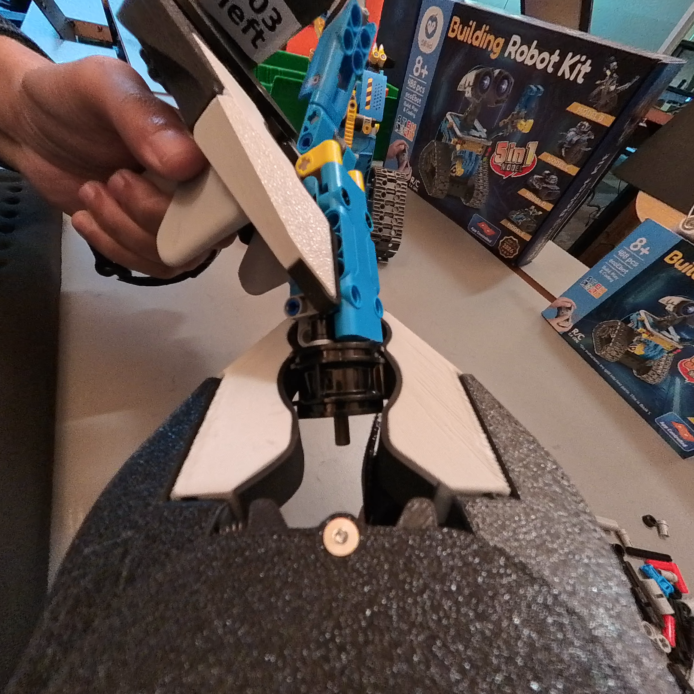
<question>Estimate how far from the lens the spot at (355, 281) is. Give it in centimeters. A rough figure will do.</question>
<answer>The camera is 9cm from the spot at (355, 281).</answer>
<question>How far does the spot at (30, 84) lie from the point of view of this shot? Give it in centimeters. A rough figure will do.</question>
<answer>12cm from the camera.</answer>
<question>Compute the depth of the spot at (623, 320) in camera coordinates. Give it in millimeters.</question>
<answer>It's roughly 303mm from the lens.</answer>
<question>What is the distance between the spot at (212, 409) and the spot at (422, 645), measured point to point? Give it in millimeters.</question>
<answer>Somewhere around 66mm.</answer>
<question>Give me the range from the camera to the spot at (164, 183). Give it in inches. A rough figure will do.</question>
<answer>I'd estimate 5in.</answer>
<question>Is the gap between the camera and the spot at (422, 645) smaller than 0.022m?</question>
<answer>no</answer>
